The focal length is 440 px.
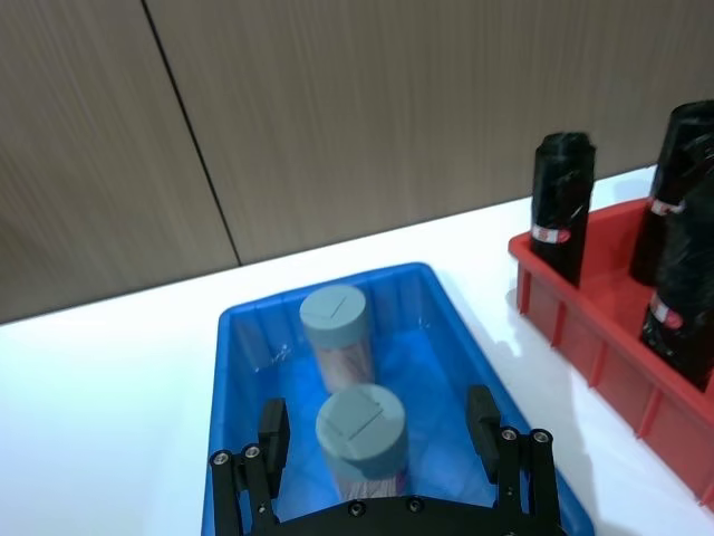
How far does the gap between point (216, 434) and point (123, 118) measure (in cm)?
33.6

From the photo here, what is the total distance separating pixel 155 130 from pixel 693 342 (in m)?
0.477

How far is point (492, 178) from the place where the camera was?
561 millimetres

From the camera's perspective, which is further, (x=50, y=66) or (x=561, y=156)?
(x=50, y=66)

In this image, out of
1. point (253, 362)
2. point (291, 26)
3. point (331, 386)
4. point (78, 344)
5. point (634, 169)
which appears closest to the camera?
point (331, 386)

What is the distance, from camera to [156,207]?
485 mm

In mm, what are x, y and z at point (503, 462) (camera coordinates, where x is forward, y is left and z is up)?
(147, -49, -67)

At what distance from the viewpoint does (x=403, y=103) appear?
48.6 centimetres

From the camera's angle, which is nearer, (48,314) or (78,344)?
(78,344)

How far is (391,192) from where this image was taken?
1.772ft

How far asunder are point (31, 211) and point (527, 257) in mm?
492

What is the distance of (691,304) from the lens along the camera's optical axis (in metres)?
0.235

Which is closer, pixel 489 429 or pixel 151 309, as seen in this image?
pixel 489 429

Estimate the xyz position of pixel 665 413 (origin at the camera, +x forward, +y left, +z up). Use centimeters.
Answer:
(26.1, -18.4, -9.1)

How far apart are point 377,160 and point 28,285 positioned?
0.425 m

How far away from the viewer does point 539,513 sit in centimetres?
13.2

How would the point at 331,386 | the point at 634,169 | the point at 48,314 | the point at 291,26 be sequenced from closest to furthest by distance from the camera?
the point at 331,386
the point at 291,26
the point at 48,314
the point at 634,169

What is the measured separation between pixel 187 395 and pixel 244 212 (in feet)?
0.713

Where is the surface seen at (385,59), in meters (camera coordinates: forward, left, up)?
(0.458, -0.028, 0.212)

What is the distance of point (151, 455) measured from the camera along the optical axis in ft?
1.105

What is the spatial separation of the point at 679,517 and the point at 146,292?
1.741 ft

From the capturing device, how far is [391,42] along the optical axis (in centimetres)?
45.0

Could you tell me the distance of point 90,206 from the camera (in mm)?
467
